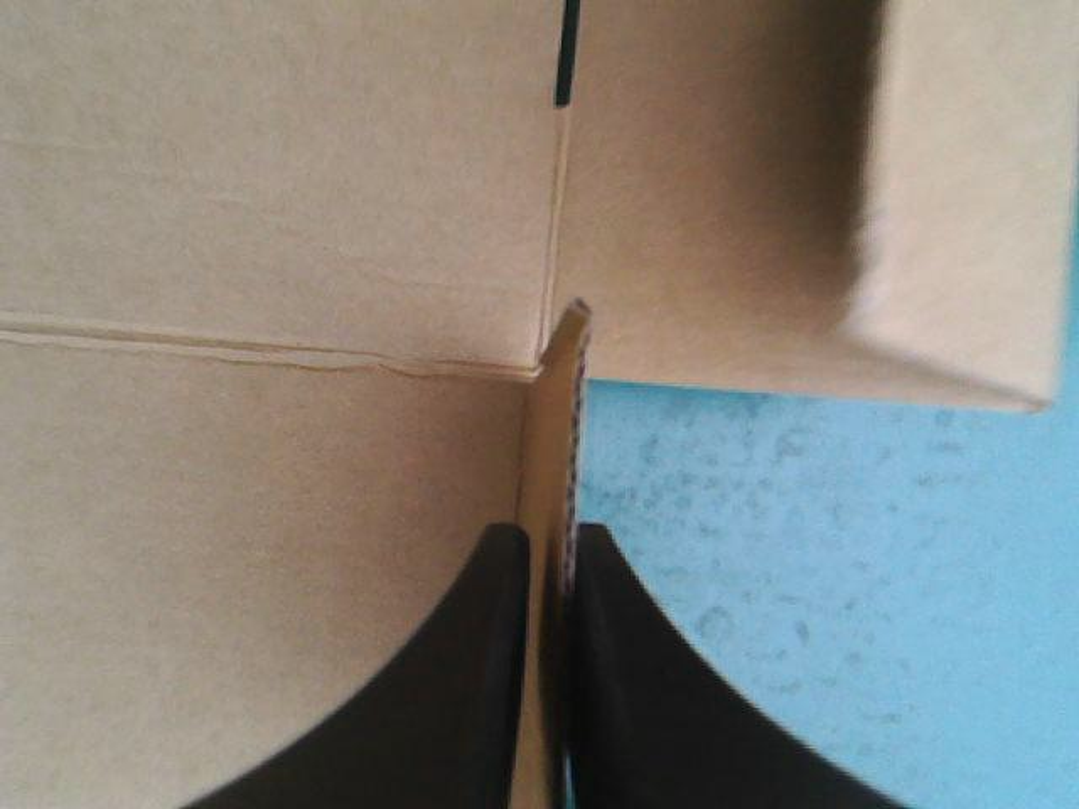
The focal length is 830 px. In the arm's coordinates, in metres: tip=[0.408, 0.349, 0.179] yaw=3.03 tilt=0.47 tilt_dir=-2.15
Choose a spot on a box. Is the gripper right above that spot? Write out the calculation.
Box: pixel (305, 228)
Spot straight below the gripper: (469, 517)
Offset right in the picture ≈ -0.039 m
Offset up in the picture ≈ 0.066 m
Picture right, in the arm's axes = (cos(yaw), sin(yaw)) = (cos(3.03), sin(3.03)) = (-0.994, 0.111)
Picture up, in the arm's axes = (-sin(yaw), cos(yaw)) = (-0.111, -0.994)
Move = offset right × picture right + offset up × picture up = -0.039 × (-0.994, 0.111) + 0.066 × (-0.111, -0.994) = (0.031, -0.070) m
Goal = tip + move = (0.408, 0.349) + (0.031, -0.070) = (0.439, 0.279) m
Distance to move = √(0.031² + (-0.070)²) = 0.077 m
Lined up (within 0.02 m)? 0.077 ≥ 0.02, so no
